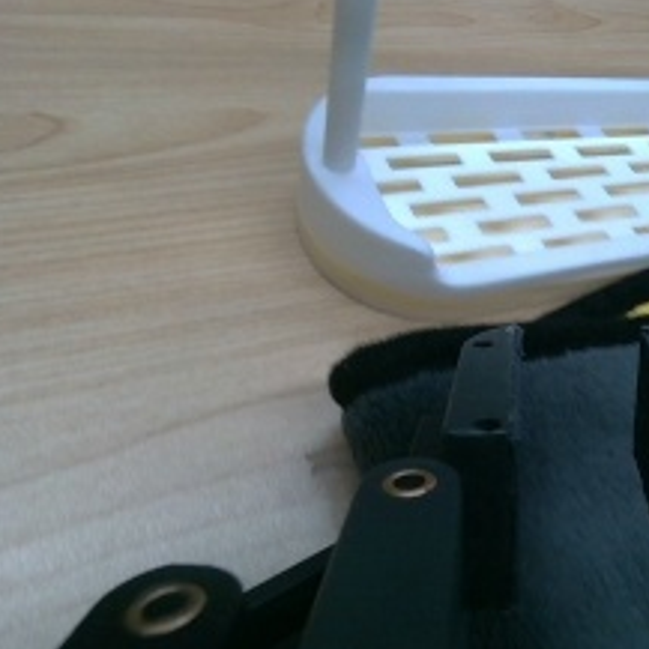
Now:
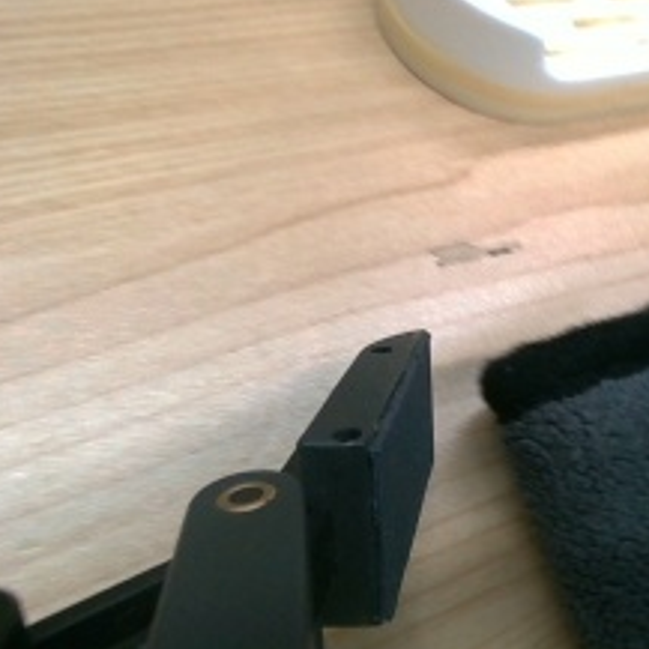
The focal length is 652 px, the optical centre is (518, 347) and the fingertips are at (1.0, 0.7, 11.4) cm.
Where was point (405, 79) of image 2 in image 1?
[313, 280]
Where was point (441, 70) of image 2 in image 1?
[344, 276]
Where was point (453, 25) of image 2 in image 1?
[352, 242]
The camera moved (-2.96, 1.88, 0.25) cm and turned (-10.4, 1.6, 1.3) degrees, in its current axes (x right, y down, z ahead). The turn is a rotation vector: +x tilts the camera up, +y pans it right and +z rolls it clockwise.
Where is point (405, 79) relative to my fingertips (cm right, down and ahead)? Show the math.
Same point in image 1: (313, 280)
Lens distortion: small
With the camera's turn undone = (313, 280) rotated by (10.4, -1.6, -1.3) degrees = (282, 161)
Disparity in x = 282 - 405 = -123 px
Pixels from centre = 282 - 518 = -236 px
Depth = (focal length · move right - pixels from centre · move ahead) / disparity = (652 · (-2.96) - (-236) · 0.25) / (-123) = (-1929.92 - (-59)) / (-123) = -1870.92 / (-123) = 15.2 cm
Right of the camera = (x - centre x) · depth / focal length = (405 - 518) · 15.2 / 652 = -2.6 cm
Down from the camera = (y - centre y) · depth / focal length = (79 - 347) · 15.2 / 652 = -6.2 cm
Offset = (right, down, depth) - fingertips = (-2.6, -6.2, 15.2) - (1.0, 0.7, 11.4) = (-3.6, -6.9, 3.8) cm
Between the fingers? no
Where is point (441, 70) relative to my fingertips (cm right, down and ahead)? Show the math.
Same point in image 1: (344, 276)
Lens distortion: small
With the camera's turn undone = (344, 276) rotated by (10.4, -1.6, -1.3) degrees = (314, 156)
Disparity in x = 314 - 441 = -127 px
Pixels from centre = 314 - 518 = -204 px
Depth = (focal length · move right - pixels from centre · move ahead) / disparity = (652 · (-2.96) - (-204) · 0.25) / (-127) = (-1929.92 - (-51)) / (-127) = -1878.92 / (-127) = 14.8 cm
Right of the camera = (x - centre x) · depth / focal length = (441 - 518) · 14.8 / 652 = -1.7 cm
Down from the camera = (y - centre y) · depth / focal length = (70 - 347) · 14.8 / 652 = -6.3 cm
Offset = (right, down, depth) - fingertips = (-1.7, -6.3, 14.8) - (1.0, 0.7, 11.4) = (-2.7, -7.0, 3.4) cm
Between the fingers? no
